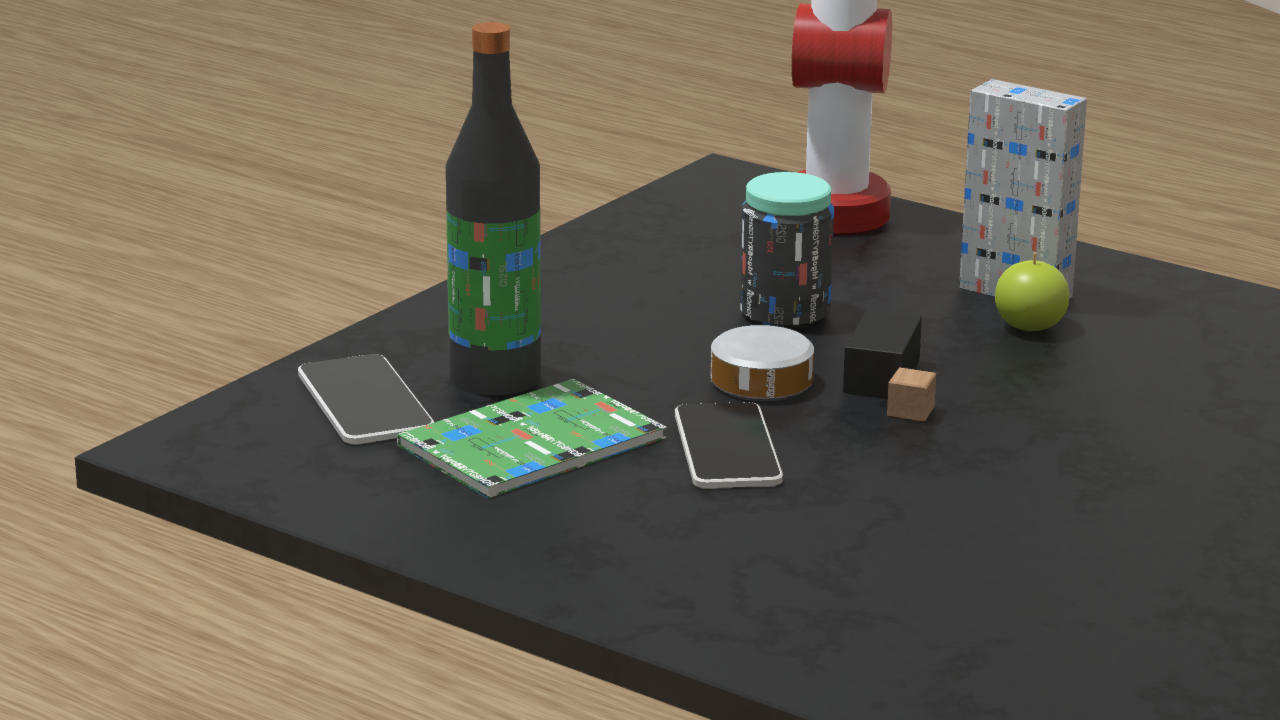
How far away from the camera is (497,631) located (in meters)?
2.035

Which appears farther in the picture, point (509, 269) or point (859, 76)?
point (859, 76)

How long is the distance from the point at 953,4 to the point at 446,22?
1.004m

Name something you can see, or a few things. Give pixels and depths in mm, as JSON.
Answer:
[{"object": "bottle", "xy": [493, 234], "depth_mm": 2303}, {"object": "can", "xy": [762, 363], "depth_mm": 2338}]

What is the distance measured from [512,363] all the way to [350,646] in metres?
1.029

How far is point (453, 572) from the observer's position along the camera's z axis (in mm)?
2073

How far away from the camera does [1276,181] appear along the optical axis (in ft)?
15.638

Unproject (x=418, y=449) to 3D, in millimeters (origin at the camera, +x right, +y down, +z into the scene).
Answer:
(-173, 70, 2250)

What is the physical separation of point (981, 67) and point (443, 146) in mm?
1071

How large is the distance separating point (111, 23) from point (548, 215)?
1.344 metres

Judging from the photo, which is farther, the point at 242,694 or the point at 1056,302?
the point at 242,694

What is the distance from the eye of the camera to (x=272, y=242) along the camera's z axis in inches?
176.06

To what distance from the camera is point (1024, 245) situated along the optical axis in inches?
99.54

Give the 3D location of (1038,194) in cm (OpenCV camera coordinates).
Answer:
(34.6, -14.4, 250.3)

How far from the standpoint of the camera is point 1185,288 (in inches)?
101.83

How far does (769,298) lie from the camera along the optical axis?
248.0cm

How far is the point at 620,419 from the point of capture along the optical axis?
2294mm

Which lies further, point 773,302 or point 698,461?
point 773,302
